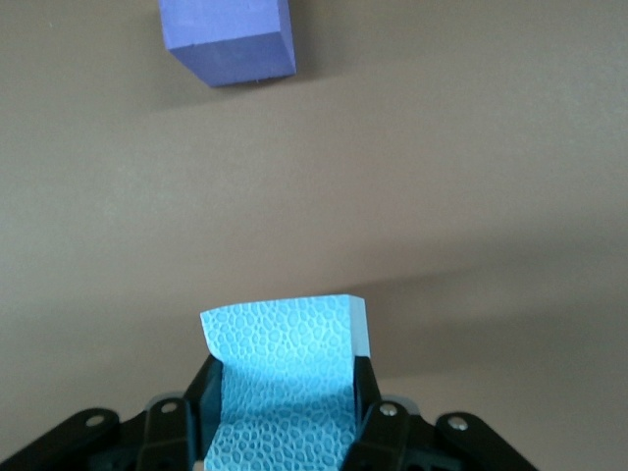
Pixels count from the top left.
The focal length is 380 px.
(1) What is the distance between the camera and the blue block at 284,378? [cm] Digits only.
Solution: 13.7
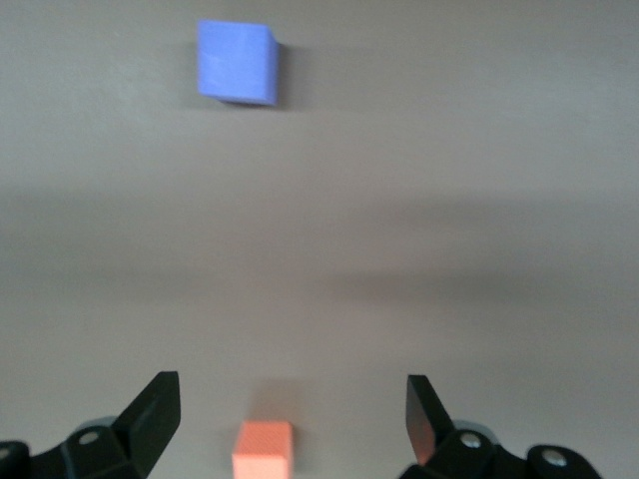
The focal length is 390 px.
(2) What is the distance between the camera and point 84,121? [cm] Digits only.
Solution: 40.3
